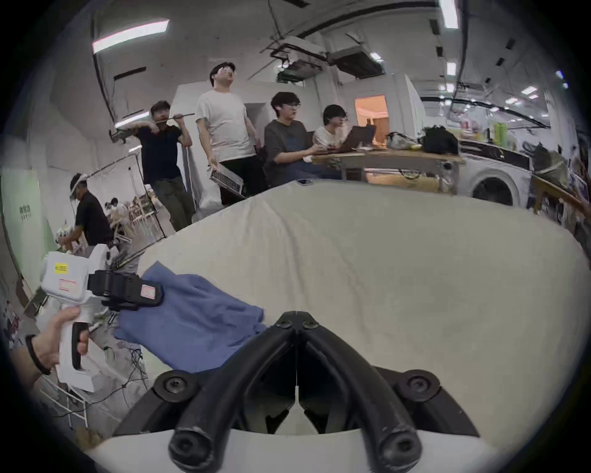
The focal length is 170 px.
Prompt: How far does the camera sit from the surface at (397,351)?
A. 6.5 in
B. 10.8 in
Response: A

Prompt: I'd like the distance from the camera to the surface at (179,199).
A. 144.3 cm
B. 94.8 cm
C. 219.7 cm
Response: A

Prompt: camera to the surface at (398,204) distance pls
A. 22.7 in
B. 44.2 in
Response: A

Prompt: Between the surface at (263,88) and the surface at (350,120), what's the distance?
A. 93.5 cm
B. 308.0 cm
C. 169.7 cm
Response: B

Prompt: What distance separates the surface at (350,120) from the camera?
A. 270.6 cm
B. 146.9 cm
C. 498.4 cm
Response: C

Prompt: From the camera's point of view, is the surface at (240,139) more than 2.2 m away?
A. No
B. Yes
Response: A

